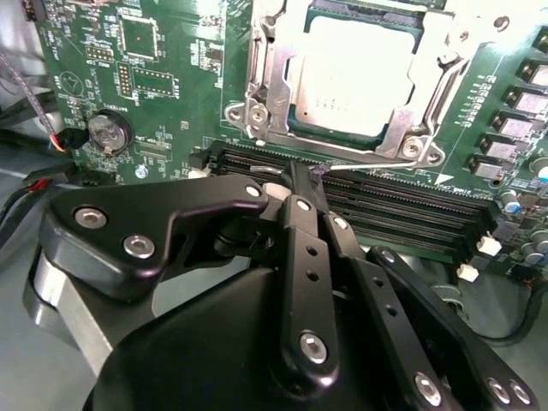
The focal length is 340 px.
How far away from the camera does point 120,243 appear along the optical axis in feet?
0.229

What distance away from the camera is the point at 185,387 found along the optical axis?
0.054 m

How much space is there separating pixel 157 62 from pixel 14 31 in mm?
85

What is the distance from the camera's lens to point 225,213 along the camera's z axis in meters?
0.101

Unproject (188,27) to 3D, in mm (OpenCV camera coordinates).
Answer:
(-35, -73, 140)

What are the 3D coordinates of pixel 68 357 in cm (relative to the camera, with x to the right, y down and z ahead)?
(-7.9, 6.0, 13.0)

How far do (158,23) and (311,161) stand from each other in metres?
0.091

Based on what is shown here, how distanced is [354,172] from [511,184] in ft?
0.233

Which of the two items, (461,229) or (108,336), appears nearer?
(108,336)

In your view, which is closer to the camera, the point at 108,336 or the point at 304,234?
the point at 108,336

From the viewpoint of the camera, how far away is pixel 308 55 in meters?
0.131

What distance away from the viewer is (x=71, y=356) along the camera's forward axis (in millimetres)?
130

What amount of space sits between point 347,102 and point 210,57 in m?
0.062

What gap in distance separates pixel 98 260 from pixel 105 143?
132 millimetres

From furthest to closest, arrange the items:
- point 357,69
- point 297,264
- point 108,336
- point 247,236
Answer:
point 357,69, point 247,236, point 297,264, point 108,336

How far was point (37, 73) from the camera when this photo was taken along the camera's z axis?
0.187 metres

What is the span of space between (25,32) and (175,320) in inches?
7.31

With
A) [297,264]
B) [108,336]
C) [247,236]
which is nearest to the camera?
[108,336]

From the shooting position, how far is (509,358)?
0.155 m

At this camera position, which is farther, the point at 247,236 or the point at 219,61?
the point at 219,61

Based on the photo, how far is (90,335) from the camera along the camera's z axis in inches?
2.54

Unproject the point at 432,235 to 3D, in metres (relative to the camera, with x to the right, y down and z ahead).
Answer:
(0.083, 0.017, 0.176)

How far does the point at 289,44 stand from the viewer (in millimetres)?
130
